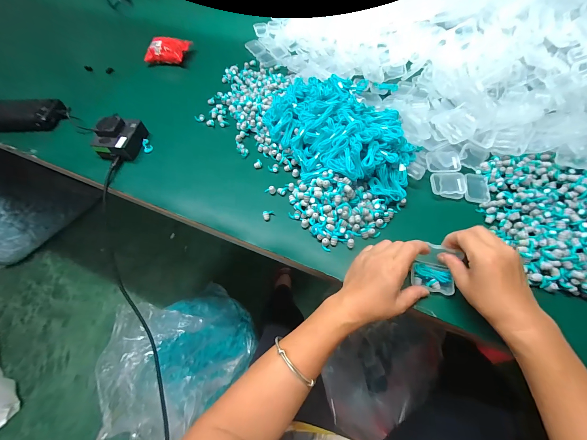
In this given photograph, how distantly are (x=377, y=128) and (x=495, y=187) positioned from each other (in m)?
0.22

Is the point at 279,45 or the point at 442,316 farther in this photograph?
the point at 279,45

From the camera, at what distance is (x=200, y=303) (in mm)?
850

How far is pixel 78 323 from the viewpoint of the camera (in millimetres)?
1020

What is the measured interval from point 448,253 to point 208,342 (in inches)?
31.32

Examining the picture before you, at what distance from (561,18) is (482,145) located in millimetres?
345

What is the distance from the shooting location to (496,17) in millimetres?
565

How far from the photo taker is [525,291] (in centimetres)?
27.6

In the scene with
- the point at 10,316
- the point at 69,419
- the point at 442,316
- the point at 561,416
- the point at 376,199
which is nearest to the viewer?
the point at 561,416

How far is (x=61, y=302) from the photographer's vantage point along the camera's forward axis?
3.545ft

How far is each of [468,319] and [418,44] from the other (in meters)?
0.62

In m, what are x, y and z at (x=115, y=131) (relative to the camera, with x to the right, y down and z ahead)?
(-0.323, -0.161, 0.472)

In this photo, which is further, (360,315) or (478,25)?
(478,25)

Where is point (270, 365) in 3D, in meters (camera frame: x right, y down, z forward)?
(-0.027, 0.169, 0.300)

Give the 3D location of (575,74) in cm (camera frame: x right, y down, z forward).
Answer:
(56.0, -28.8, 51.6)

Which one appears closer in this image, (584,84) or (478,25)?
(584,84)

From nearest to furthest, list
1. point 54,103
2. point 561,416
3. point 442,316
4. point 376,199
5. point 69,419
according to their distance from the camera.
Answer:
point 561,416 → point 442,316 → point 376,199 → point 54,103 → point 69,419

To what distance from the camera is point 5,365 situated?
37.13 inches

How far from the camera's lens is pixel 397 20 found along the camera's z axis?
0.65m

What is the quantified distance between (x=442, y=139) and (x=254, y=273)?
840mm

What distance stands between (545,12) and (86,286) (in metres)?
1.66

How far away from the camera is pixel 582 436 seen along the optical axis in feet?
0.74

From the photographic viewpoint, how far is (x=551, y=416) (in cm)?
24.5
